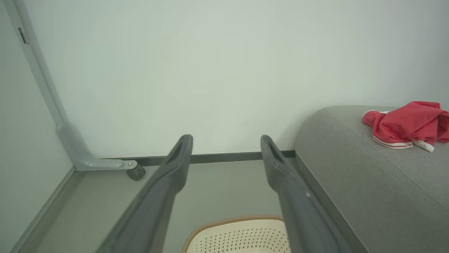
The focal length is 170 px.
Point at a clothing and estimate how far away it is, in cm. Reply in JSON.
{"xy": [407, 125], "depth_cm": 41.7}
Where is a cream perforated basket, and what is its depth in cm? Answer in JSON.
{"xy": [238, 235], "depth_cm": 46.1}
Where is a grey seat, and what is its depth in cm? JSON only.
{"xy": [351, 168], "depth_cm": 49.5}
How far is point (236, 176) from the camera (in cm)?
74.5
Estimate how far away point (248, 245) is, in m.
0.480
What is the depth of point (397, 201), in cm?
38.1
